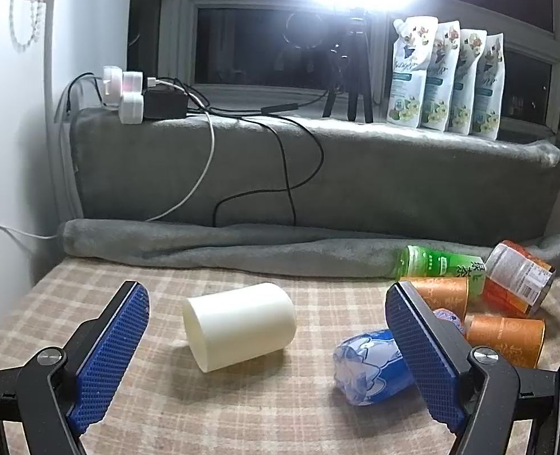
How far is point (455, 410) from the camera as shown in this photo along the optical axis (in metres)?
0.066

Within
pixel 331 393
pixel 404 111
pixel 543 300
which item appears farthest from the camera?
pixel 404 111

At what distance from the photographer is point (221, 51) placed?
111.8 cm

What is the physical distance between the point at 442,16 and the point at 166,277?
125.1cm

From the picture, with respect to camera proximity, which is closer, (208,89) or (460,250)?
(460,250)

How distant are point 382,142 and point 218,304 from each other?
31.0cm

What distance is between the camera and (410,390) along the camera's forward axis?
0.977 ft

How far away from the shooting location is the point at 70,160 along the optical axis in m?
0.454

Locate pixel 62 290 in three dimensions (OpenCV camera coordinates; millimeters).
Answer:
(-280, 89, 384)

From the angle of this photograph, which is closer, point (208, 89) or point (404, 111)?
point (404, 111)

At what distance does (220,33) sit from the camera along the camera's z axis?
1087 mm

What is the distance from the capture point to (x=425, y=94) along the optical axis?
611 mm

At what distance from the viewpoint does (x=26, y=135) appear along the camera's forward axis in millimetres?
396

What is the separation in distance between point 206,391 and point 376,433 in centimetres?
15.5

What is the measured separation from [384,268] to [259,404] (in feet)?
0.876

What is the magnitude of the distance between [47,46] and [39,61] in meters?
0.031

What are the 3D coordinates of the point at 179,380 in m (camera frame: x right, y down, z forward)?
(-0.092, 0.146, 0.297)

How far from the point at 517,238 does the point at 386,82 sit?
804mm

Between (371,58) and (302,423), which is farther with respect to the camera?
(371,58)

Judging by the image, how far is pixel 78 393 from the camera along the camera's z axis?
65 mm

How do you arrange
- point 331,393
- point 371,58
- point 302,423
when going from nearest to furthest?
1. point 302,423
2. point 331,393
3. point 371,58

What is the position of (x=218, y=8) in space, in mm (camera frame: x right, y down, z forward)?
(-216, -766, 1037)

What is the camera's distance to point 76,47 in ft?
1.527
